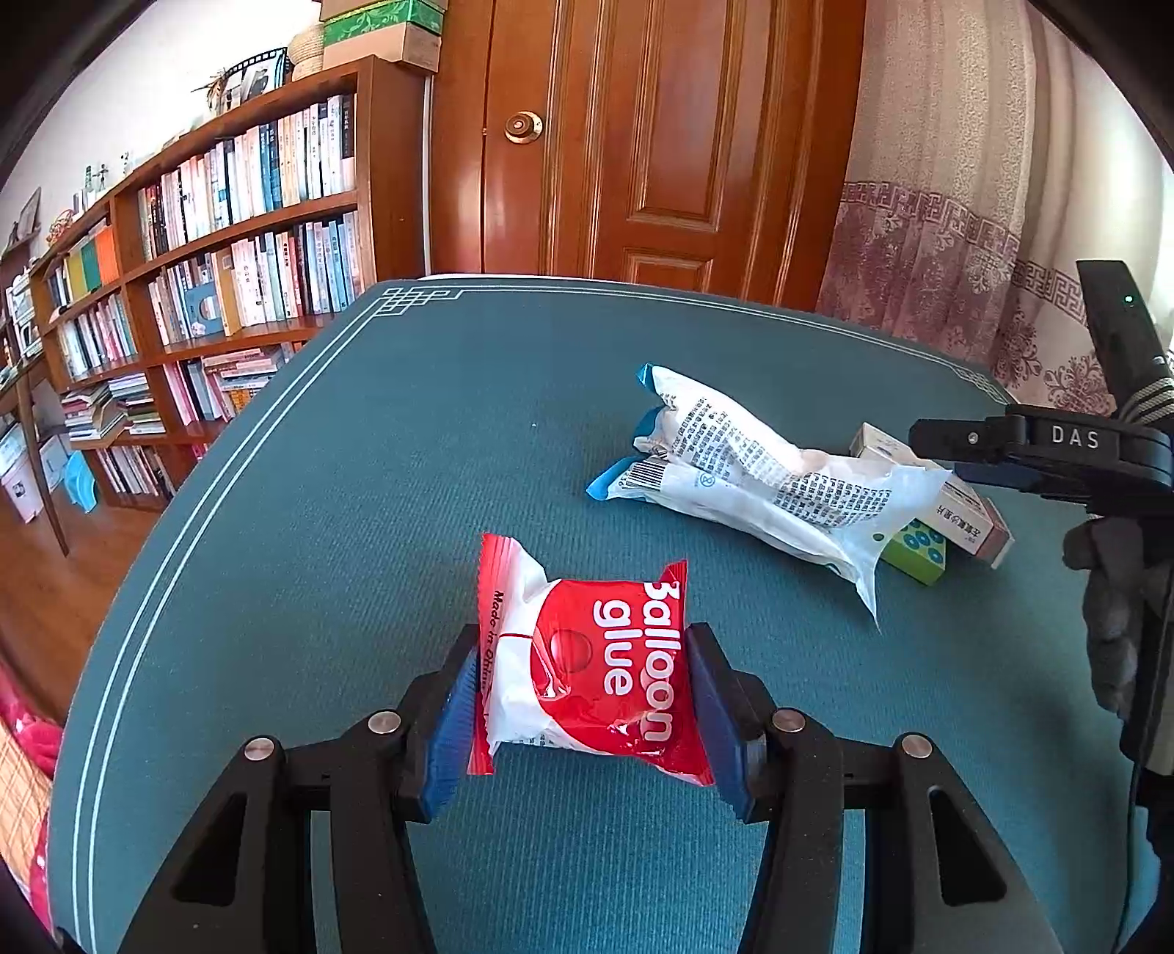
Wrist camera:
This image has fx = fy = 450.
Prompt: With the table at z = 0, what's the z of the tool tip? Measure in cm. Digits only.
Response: 2

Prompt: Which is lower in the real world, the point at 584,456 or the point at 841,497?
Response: point at 584,456

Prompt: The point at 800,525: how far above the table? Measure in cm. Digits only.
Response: 3

